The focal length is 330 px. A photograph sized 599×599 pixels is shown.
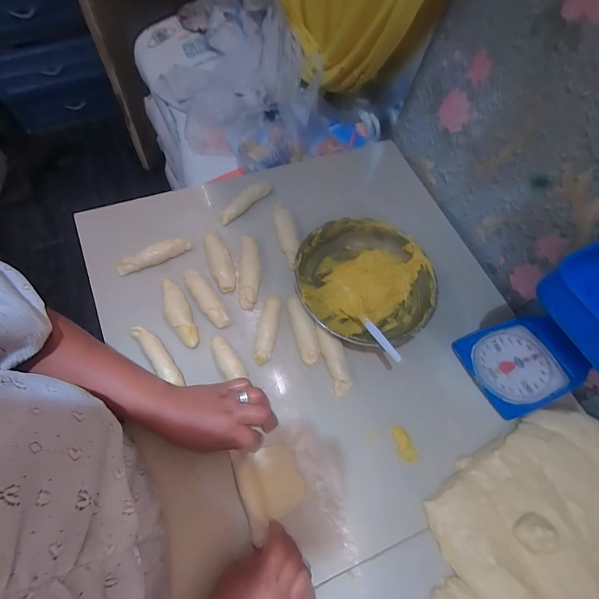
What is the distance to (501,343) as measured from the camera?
0.46 meters

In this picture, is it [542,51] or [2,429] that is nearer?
[2,429]

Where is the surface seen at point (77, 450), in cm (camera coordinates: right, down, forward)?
(-16.8, 11.4, 22.6)

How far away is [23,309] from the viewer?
0.29 metres

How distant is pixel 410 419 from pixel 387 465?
75mm

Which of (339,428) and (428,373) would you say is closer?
(339,428)

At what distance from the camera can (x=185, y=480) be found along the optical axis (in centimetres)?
37.7

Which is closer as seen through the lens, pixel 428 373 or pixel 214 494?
pixel 214 494

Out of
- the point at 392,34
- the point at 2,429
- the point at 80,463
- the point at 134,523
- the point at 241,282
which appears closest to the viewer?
the point at 2,429

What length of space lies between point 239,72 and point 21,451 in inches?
34.57

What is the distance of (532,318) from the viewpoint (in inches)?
17.11

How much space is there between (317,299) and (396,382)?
16.5cm

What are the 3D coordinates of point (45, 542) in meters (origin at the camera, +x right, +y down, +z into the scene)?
(-0.161, 0.153, 0.182)

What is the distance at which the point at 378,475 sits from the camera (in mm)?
412

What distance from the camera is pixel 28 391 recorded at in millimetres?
229

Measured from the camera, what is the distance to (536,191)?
19.47 inches

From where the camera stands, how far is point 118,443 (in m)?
0.28

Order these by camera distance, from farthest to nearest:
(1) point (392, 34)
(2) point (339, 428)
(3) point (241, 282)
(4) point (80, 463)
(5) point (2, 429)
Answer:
1. (1) point (392, 34)
2. (3) point (241, 282)
3. (2) point (339, 428)
4. (4) point (80, 463)
5. (5) point (2, 429)

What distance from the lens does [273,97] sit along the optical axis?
2.465ft

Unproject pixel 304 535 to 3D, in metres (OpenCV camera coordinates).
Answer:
(0.004, 0.279, 0.370)

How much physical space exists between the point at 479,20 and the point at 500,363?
44.8 cm

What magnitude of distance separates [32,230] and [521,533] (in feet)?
6.91

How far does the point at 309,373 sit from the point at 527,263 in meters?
0.36
